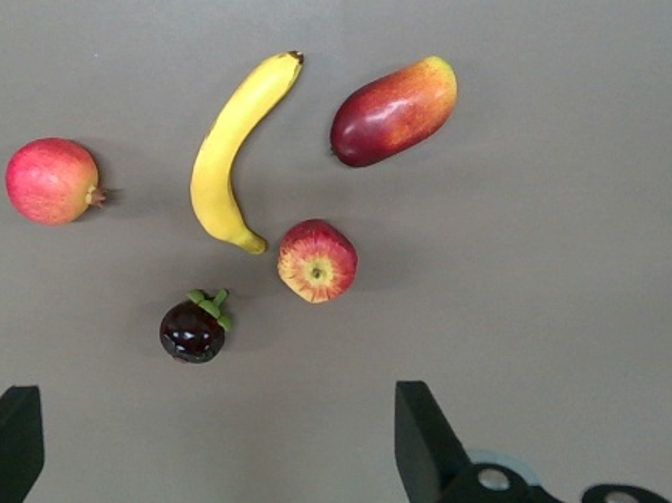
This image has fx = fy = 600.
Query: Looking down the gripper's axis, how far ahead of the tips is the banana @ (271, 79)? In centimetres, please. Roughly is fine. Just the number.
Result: 36
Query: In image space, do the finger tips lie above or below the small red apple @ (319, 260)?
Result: below
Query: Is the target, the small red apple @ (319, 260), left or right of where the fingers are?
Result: right
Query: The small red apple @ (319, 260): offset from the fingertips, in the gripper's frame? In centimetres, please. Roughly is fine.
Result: right by 6, down by 5 and forward by 35
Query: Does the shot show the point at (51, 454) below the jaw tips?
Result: yes
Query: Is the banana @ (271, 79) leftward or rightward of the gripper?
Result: right
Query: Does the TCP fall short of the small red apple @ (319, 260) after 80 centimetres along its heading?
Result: no
